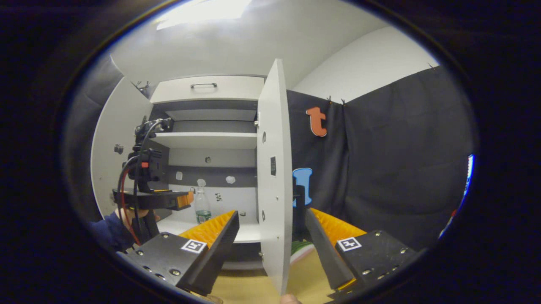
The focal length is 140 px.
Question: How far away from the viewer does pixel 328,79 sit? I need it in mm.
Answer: That's 1463 millimeters.

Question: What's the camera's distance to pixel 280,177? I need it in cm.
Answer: 21.6 centimeters or so.

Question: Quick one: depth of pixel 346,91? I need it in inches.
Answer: Around 45.4 inches.

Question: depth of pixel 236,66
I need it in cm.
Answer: Its depth is about 173.9 centimeters.

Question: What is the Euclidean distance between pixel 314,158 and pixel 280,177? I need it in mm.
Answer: approx 718 millimeters

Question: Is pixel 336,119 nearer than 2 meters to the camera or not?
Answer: yes

